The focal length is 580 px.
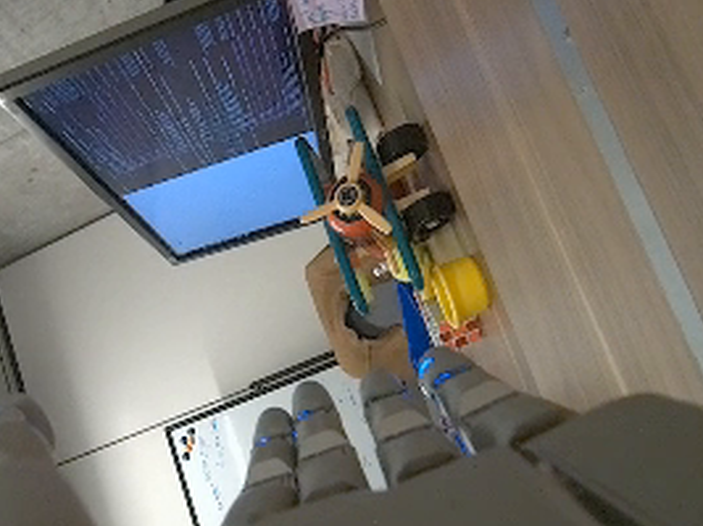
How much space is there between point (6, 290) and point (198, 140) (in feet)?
6.40

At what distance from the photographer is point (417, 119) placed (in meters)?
0.81

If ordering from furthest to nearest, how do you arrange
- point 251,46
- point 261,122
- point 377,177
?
point 261,122 → point 377,177 → point 251,46

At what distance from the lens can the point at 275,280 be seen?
2264 mm

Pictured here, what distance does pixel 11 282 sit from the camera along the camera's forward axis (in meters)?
2.31

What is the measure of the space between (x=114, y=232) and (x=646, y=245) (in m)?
2.32

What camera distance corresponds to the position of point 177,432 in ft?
6.54

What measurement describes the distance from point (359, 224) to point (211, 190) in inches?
13.16

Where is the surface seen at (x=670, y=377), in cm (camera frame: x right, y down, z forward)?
(15.0, 5.5, 33.0)

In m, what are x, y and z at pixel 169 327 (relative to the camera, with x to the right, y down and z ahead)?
(-0.730, 0.233, 2.244)

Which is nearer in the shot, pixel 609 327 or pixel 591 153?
pixel 591 153

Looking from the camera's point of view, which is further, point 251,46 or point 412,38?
point 251,46

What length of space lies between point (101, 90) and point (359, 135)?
1.092ft

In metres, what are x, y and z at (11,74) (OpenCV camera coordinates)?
(-0.397, -0.206, 0.642)

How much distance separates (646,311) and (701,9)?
14.1cm

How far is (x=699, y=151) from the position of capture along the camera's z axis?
0.849ft

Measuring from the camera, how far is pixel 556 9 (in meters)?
0.32

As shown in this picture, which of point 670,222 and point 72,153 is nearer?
point 670,222

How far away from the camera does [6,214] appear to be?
2011mm

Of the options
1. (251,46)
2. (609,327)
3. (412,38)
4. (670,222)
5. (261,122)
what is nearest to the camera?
(670,222)

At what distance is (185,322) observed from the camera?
88.45 inches

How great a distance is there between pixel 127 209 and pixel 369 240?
414 millimetres

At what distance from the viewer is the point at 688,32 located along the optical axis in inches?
9.61
